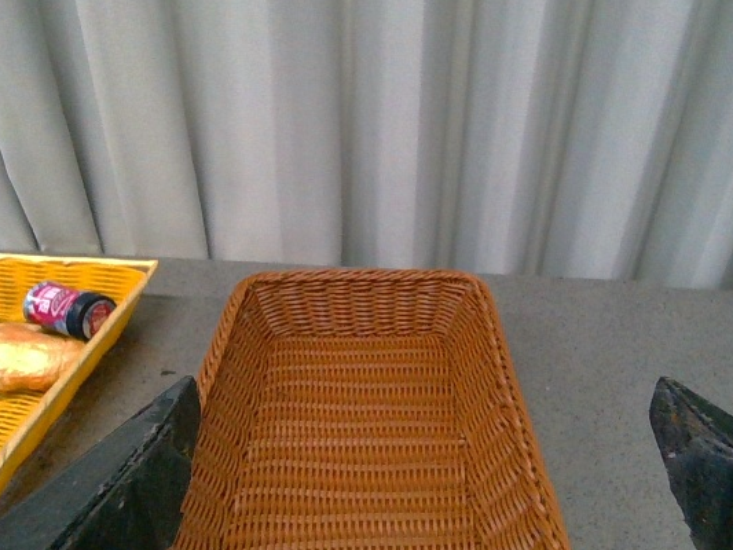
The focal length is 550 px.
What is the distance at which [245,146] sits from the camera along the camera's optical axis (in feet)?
2.11

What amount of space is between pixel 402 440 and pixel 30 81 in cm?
55.1

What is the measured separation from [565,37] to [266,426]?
499mm

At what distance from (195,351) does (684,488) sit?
1.721ft

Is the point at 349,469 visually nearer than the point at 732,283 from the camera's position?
Yes

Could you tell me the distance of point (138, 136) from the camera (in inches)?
24.53

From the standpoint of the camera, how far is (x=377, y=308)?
56.1 centimetres

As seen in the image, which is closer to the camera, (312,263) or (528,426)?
(528,426)

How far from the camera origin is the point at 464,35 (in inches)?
23.29

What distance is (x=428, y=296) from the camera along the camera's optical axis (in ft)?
1.83

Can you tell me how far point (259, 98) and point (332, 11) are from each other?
0.12 metres

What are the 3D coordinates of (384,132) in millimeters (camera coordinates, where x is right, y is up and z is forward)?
(21, 163, 626)

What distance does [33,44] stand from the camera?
587mm

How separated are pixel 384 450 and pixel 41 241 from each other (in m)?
0.56

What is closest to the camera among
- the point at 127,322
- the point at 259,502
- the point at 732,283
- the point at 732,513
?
the point at 732,513

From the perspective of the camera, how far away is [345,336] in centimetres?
56.9

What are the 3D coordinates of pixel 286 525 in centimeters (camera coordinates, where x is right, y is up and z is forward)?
(-5.5, -17.3, 37.9)

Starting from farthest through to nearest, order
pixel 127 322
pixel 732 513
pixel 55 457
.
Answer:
1. pixel 127 322
2. pixel 55 457
3. pixel 732 513

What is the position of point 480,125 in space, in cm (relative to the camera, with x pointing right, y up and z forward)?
(13.4, 17.5, 63.8)

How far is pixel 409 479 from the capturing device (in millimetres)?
415

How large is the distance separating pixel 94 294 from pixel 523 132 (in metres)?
0.49

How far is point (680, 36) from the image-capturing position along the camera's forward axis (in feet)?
1.76

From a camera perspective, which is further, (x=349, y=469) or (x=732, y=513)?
(x=349, y=469)
